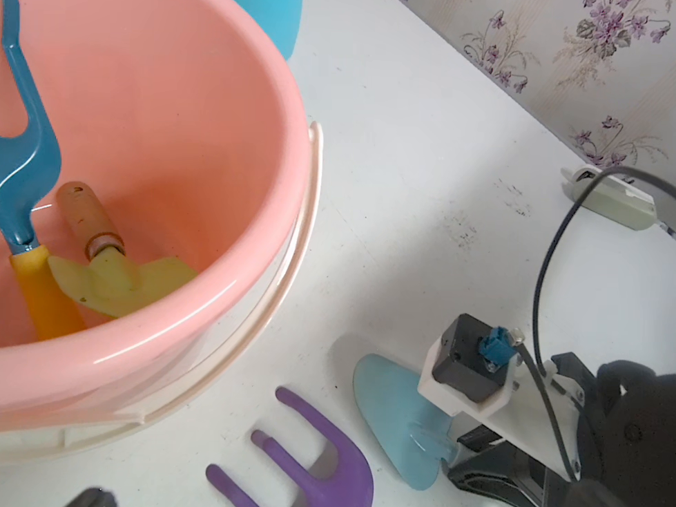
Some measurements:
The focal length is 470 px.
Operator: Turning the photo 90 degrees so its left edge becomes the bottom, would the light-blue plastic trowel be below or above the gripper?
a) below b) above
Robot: b
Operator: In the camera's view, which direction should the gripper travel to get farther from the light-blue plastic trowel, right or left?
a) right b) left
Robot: b
